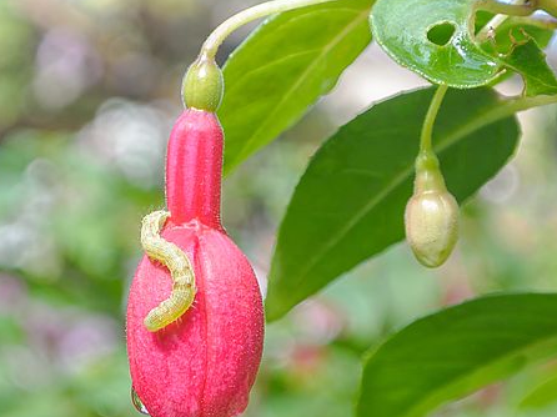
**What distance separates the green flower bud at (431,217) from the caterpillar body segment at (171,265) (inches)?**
I get 1.3 inches.

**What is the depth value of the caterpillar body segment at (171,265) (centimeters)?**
Close to 17.5 centimeters.

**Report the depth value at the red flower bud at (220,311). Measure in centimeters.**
About 17.4 centimeters.

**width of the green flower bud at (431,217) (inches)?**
About 0.2 inches.

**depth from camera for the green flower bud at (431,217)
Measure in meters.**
0.193 meters or so.

